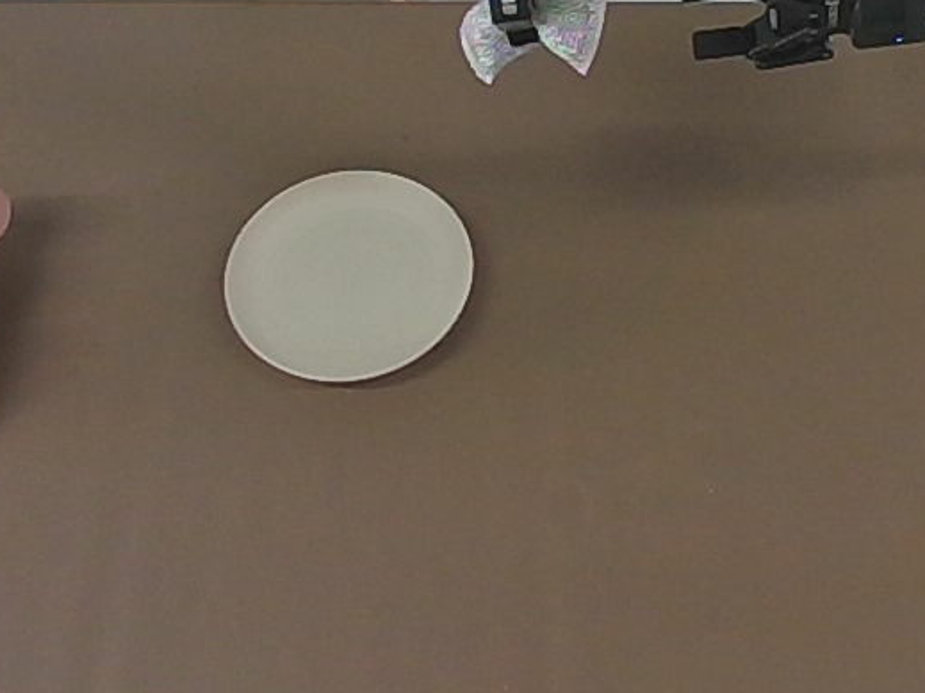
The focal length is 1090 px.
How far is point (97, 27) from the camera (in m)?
1.212
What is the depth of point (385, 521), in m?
0.896
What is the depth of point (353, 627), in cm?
84.4
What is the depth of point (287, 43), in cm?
120.5
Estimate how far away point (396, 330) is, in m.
0.990
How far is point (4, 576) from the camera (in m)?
0.864
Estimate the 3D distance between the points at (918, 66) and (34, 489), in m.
0.961
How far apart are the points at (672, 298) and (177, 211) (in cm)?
48.9
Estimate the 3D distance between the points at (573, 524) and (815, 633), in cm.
20.6
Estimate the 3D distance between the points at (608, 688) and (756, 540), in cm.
16.8
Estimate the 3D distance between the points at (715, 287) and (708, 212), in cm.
8.6
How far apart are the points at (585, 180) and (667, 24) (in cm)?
24.4
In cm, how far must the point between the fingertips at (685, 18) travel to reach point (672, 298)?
32.1
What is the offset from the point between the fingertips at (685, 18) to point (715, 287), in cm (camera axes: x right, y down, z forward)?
5.9, 21.1, 24.2
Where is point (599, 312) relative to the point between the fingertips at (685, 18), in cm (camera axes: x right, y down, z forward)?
-5.1, 23.3, 22.5
